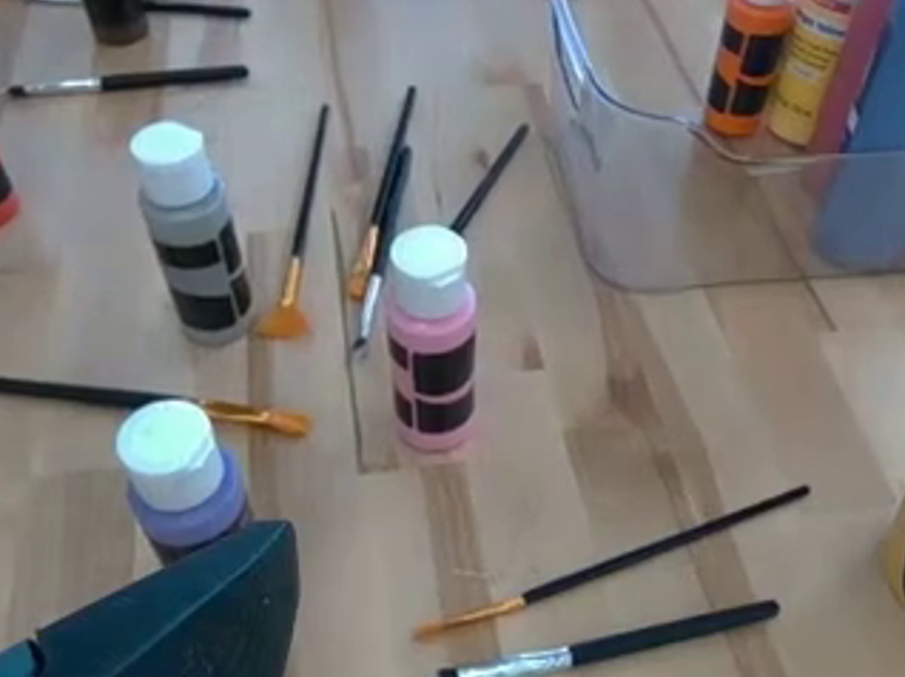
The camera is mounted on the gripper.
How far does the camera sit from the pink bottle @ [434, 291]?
12in.
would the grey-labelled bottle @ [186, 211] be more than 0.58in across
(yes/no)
Yes.
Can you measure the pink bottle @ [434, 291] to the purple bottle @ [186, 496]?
4in.
